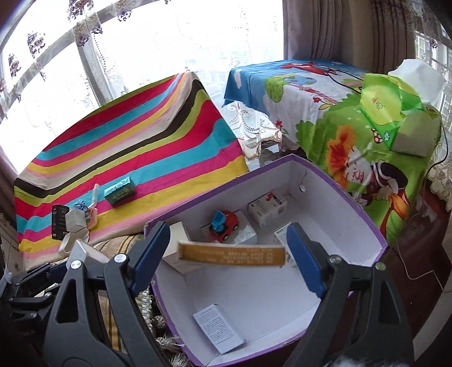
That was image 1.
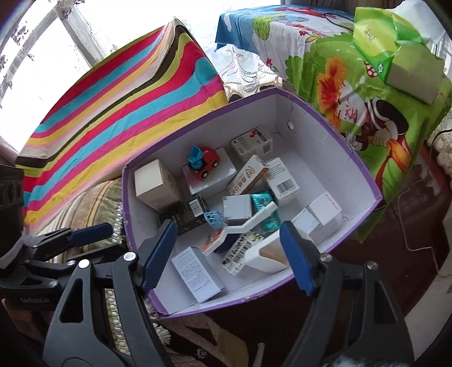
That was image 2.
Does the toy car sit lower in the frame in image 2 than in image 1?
No.
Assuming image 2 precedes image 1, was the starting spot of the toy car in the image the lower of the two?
No.
